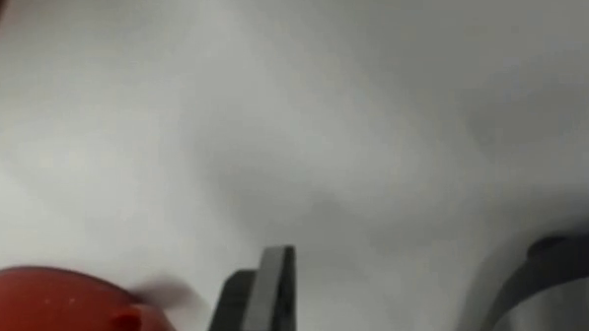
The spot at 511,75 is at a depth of 16 cm.
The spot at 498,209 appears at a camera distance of 18 cm.
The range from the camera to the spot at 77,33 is 17 cm.
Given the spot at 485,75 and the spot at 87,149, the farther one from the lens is the spot at 87,149.
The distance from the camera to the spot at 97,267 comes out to 24 cm.
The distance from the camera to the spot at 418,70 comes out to 16 cm.
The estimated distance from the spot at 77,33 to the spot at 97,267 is 9 cm.
